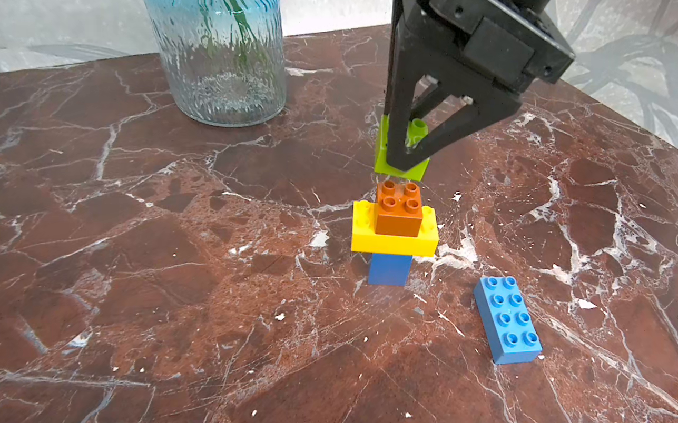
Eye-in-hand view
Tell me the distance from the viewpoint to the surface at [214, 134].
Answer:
422 mm
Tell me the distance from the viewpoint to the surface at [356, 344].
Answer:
256 mm
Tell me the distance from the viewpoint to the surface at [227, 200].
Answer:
354 mm
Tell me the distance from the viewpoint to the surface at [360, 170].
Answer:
396 mm
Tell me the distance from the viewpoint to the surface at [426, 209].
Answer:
270 mm
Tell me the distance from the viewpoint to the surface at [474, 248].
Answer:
324 mm
